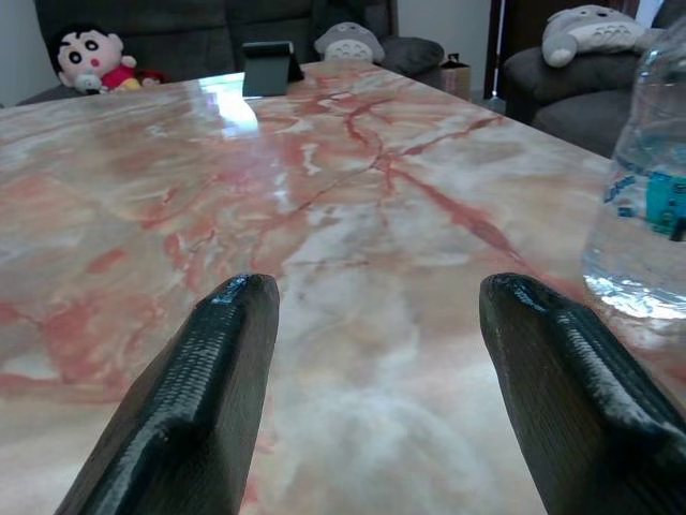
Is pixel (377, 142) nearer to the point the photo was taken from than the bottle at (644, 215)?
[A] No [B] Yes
[A]
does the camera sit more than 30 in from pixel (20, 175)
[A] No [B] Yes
[A]
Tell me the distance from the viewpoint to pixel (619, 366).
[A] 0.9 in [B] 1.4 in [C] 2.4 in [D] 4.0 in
[C]
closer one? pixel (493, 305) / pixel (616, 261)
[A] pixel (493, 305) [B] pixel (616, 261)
[A]
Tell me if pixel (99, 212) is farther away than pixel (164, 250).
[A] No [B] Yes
[B]
